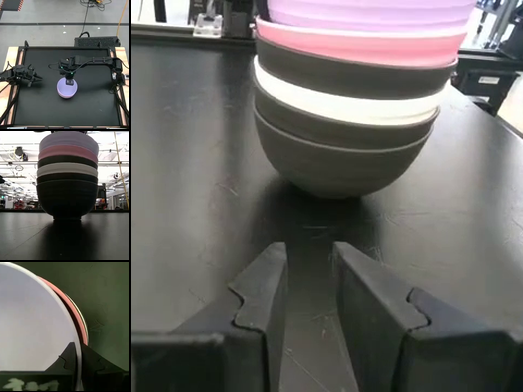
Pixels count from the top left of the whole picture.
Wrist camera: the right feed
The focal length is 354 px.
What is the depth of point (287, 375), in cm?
19.1
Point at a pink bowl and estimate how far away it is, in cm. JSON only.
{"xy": [362, 46], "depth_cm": 20.1}
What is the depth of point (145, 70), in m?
0.528
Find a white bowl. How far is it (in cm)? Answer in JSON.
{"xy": [341, 106], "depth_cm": 22.2}
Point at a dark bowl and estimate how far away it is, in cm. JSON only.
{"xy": [333, 163], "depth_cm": 24.6}
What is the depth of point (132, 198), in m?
0.295
